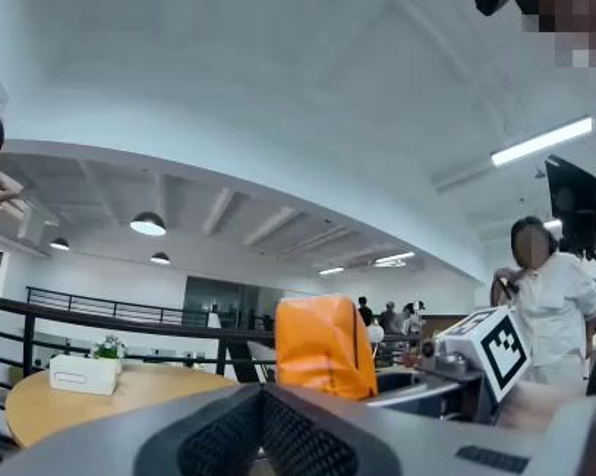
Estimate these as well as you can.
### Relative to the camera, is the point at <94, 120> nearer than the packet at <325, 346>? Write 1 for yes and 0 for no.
0

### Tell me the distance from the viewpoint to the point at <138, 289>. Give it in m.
4.397 m

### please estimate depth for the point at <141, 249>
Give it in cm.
460.9 cm

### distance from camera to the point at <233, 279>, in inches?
216.0 in

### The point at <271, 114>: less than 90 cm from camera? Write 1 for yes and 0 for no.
0

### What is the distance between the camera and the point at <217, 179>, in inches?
54.0 in

